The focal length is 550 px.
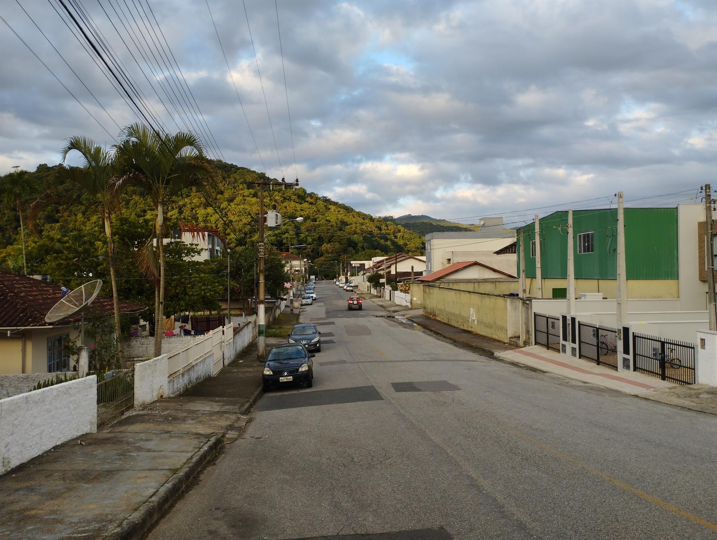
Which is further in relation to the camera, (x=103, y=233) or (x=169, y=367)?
(x=103, y=233)

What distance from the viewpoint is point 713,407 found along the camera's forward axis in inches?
542

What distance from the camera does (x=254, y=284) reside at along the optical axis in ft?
137

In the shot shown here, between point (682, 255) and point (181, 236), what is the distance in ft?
114

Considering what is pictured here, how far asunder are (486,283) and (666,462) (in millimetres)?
43492

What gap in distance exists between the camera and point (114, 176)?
1608 centimetres

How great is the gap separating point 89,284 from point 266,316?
105 ft

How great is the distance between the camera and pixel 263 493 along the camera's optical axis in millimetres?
7277

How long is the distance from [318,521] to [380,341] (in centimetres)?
2609

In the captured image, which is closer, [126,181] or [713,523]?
[713,523]

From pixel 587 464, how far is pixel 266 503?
186 inches

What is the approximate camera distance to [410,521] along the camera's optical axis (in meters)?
6.09

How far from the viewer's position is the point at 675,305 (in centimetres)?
3297

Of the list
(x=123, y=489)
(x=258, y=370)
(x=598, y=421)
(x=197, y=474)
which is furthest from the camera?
(x=258, y=370)

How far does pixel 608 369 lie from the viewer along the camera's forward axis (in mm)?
20828

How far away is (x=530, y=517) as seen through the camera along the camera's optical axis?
6105 mm

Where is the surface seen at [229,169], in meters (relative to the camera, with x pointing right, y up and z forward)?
(-13.17, 10.32, 56.75)

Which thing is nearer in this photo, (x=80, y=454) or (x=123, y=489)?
(x=123, y=489)

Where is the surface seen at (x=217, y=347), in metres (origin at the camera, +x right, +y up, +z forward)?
(-5.71, -3.12, 22.41)

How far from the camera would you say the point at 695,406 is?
1396cm

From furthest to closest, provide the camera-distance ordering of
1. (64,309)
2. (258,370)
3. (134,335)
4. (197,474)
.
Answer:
(134,335), (258,370), (64,309), (197,474)

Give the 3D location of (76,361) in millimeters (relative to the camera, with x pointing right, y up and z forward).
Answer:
(-8530, -2781, 16781)

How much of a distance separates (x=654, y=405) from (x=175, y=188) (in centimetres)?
1463
